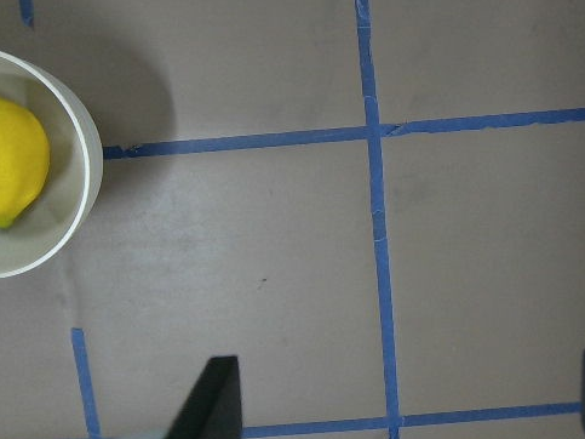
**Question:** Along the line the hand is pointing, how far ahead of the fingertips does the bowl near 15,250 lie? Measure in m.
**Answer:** 0.229 m

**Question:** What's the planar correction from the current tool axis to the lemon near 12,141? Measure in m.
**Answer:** left by 0.247 m, then up by 0.048 m

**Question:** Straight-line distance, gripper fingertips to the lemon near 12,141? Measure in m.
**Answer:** 0.334 m

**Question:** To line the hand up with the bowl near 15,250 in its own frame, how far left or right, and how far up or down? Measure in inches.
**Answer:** left by 10.1 in, then down by 1.1 in

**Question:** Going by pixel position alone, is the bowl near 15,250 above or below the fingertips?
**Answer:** above

